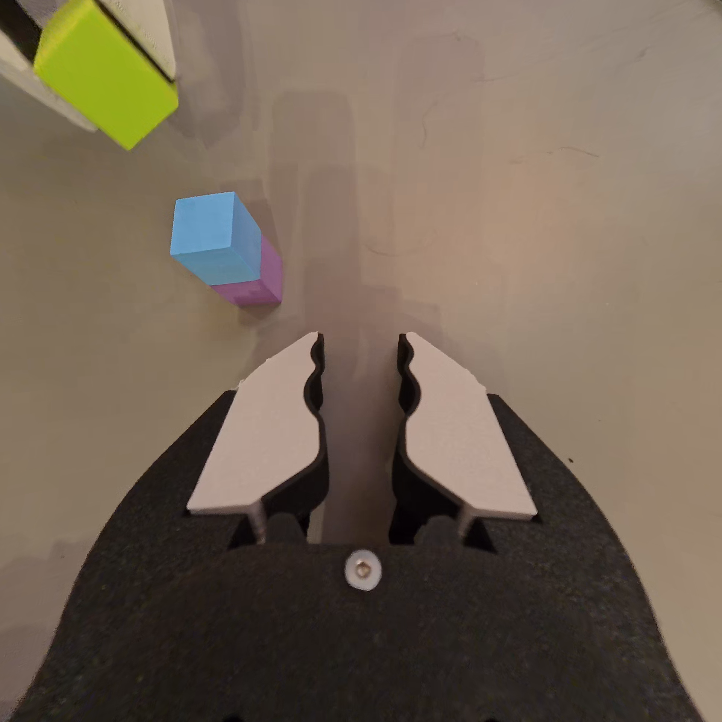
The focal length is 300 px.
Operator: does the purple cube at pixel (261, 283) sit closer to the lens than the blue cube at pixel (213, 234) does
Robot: No.
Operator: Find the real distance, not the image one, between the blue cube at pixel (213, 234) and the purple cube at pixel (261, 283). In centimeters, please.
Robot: ~2.9cm
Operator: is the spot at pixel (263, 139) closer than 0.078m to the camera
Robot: No.
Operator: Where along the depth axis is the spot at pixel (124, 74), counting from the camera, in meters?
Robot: 0.090m, roughly.
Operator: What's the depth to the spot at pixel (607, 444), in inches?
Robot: Approximately 5.0in.
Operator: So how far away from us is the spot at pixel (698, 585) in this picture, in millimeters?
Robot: Roughly 114mm from the viewpoint.
